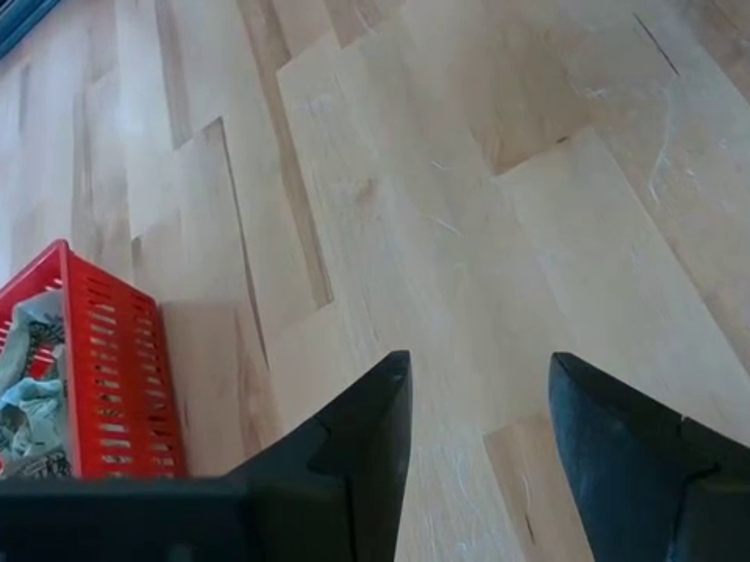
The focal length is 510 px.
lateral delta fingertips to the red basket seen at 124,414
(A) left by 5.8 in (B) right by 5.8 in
(A)

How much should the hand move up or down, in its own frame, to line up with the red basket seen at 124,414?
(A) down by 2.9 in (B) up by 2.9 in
(A)

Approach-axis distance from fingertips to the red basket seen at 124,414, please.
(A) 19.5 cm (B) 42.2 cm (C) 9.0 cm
(C)

